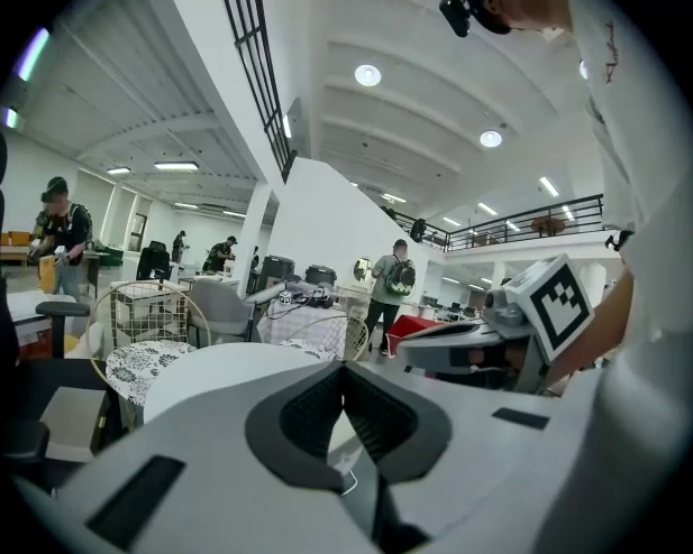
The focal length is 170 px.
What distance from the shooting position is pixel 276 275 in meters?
2.942

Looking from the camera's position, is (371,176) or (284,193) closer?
(284,193)

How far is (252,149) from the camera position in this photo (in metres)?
1.860

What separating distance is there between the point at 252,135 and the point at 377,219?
3133 mm

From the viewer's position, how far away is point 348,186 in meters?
3.917

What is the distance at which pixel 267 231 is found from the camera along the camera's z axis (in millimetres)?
5674

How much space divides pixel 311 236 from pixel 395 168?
4985 millimetres

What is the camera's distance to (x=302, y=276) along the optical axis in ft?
12.279

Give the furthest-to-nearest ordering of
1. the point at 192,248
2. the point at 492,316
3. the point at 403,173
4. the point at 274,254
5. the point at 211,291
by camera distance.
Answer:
the point at 403,173 → the point at 192,248 → the point at 274,254 → the point at 211,291 → the point at 492,316

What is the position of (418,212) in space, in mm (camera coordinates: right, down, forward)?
(3582, -3234, 7828)

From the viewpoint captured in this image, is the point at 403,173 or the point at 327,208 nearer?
the point at 327,208

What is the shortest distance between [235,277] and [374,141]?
6.083 metres

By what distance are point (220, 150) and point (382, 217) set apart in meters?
3.684

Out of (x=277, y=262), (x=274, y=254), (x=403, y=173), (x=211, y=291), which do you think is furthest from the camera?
(x=403, y=173)

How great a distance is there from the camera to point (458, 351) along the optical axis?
5.14 inches

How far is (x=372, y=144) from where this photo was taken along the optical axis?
5156 mm

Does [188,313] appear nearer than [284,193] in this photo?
Yes

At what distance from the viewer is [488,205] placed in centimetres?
588.0

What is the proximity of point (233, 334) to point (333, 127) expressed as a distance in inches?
260.69

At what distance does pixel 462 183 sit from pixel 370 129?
13.897 feet

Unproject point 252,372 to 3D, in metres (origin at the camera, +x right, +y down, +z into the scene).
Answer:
(-0.280, 0.285, 0.423)

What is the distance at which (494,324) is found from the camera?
133 mm

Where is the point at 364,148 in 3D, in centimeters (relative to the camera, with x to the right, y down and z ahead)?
(67.2, -477.6, 541.9)
